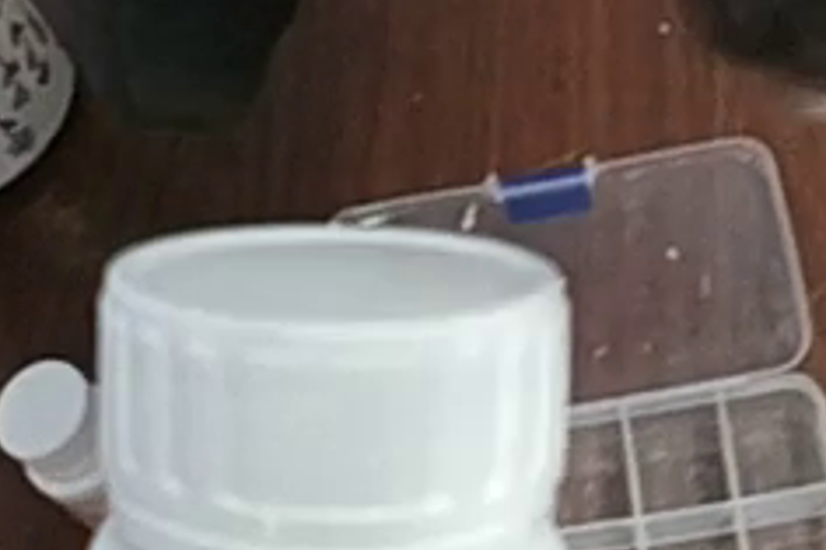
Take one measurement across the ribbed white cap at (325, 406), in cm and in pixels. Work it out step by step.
Actual span ≈ 2.7 cm
Edge pixels: (103, 406), (565, 406)
Span in the image = 565 - 103 = 462 px
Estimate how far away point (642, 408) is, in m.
0.299
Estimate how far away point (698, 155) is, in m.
0.341
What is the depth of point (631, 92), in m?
0.368
